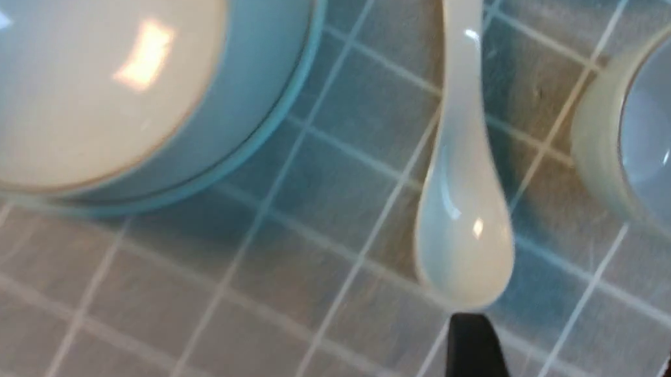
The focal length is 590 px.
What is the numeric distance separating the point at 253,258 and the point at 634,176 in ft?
0.556

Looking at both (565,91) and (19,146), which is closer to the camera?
(19,146)

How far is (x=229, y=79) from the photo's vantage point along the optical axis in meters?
0.241

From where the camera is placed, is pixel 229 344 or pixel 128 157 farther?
pixel 229 344

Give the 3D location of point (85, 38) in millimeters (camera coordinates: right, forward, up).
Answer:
(-101, 247, 61)

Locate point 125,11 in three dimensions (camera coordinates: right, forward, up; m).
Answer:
(-0.084, 0.245, 0.071)

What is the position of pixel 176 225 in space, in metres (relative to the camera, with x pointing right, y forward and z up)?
(-0.069, 0.259, -0.016)

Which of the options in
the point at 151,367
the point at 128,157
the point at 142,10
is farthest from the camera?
the point at 151,367

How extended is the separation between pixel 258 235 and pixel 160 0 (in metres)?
0.102

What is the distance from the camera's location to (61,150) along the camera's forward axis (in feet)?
0.750

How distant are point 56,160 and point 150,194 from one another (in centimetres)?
3.5

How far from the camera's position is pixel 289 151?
256mm

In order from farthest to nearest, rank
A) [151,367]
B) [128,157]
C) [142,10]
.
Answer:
[151,367], [142,10], [128,157]

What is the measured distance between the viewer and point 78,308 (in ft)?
0.859

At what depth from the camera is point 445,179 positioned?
0.796 feet

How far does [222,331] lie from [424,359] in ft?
0.296

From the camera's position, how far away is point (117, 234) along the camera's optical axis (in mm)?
259

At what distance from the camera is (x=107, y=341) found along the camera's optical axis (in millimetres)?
263

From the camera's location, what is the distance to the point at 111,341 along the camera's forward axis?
0.263m

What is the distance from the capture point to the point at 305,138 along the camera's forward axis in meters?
0.255

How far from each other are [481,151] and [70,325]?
191mm

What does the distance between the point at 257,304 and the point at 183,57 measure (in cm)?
10.8
